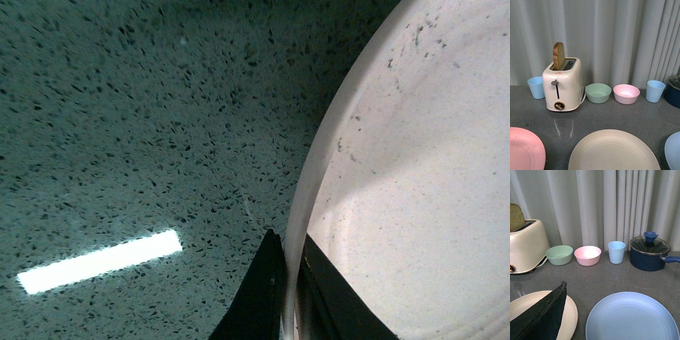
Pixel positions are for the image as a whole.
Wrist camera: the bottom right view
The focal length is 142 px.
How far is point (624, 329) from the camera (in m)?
0.35
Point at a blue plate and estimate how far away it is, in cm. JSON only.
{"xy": [632, 316], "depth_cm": 38.7}
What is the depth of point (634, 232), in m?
0.67
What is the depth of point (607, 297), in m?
0.41
